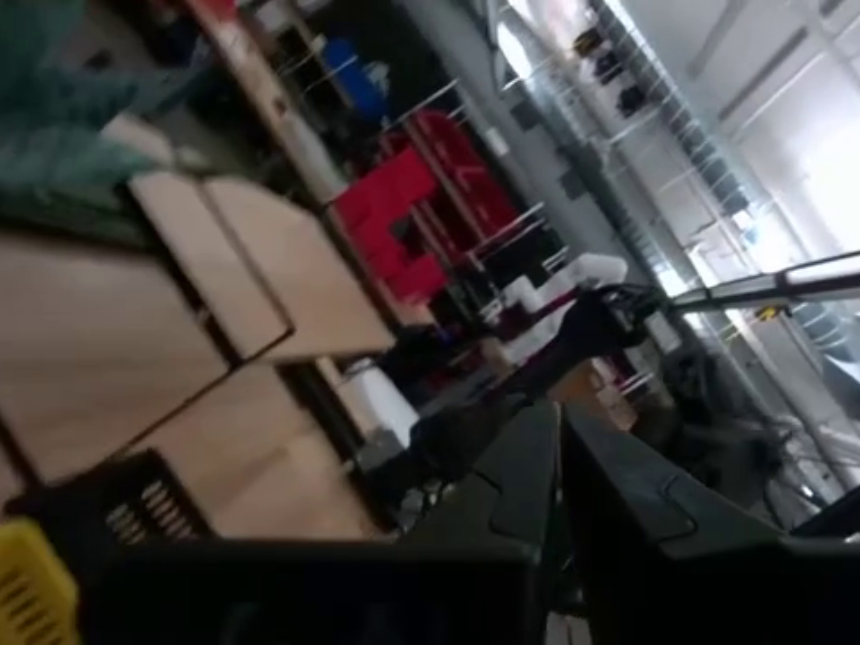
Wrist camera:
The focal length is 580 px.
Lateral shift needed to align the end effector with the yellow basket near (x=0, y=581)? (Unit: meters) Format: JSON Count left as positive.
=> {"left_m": 0.24}
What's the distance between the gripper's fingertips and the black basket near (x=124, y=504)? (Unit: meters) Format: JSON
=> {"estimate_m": 0.38}
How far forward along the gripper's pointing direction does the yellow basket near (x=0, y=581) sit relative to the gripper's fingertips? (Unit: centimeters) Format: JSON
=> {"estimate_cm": 11}
